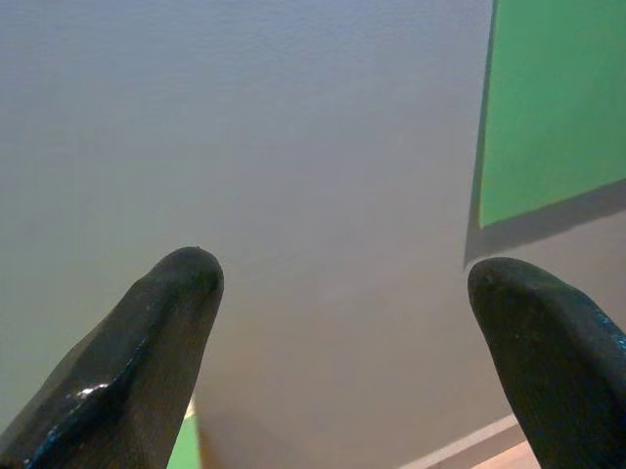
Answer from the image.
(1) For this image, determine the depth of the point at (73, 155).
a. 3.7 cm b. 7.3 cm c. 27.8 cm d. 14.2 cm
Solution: c
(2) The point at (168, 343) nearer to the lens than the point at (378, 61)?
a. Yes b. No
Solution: a
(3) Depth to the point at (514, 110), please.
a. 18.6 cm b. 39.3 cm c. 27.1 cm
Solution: b
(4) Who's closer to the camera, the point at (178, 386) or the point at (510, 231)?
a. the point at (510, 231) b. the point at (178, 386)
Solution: b
